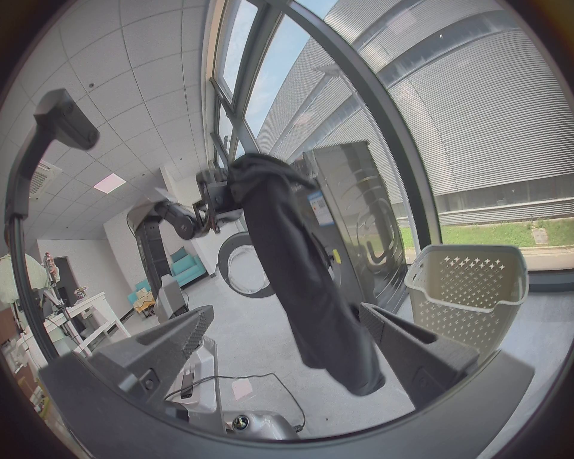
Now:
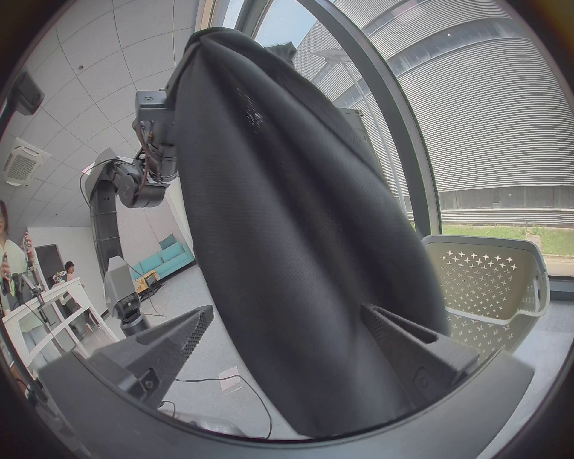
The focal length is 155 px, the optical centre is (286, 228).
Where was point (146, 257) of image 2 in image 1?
hidden
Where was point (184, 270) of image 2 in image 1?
[196, 282]
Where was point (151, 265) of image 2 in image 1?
hidden
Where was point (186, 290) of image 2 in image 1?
[201, 302]
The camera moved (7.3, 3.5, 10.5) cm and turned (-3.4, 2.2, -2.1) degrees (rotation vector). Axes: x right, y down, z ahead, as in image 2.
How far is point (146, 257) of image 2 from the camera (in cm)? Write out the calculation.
In image 1: hidden, so can't triangulate
Depth ~ 348.0 cm
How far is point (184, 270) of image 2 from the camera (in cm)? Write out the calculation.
In image 1: (196, 282)
Lens distortion: too large to triangulate
Depth ~ 349.2 cm
